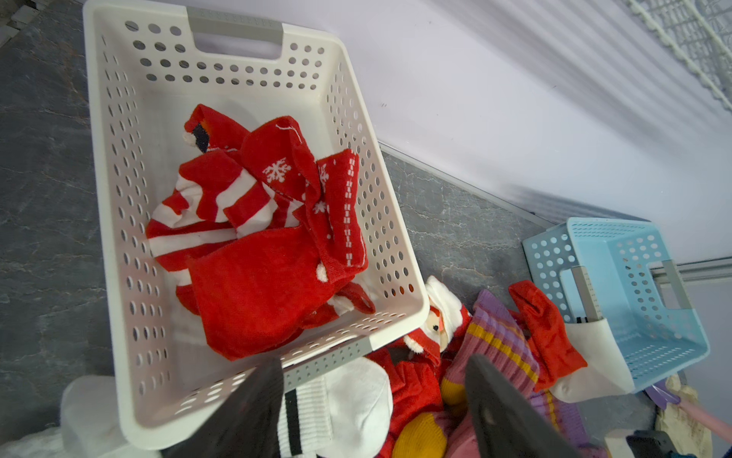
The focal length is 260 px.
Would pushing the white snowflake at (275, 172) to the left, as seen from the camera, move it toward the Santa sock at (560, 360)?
no

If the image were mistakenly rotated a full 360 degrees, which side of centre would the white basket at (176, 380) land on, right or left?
left

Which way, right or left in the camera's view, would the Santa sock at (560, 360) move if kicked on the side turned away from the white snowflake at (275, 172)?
left

